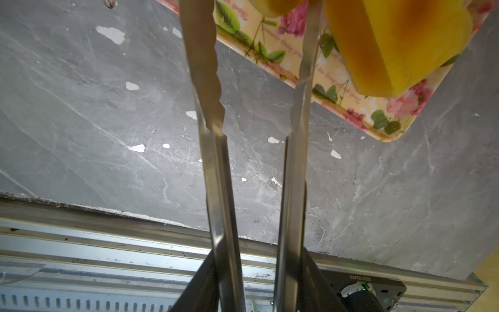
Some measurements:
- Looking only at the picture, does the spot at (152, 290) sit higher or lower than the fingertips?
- lower
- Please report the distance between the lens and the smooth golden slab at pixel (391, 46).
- around 12.7 centimeters
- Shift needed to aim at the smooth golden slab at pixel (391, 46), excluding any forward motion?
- 9.7 centimeters right, 9.8 centimeters up
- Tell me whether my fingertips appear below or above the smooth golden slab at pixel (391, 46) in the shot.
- below
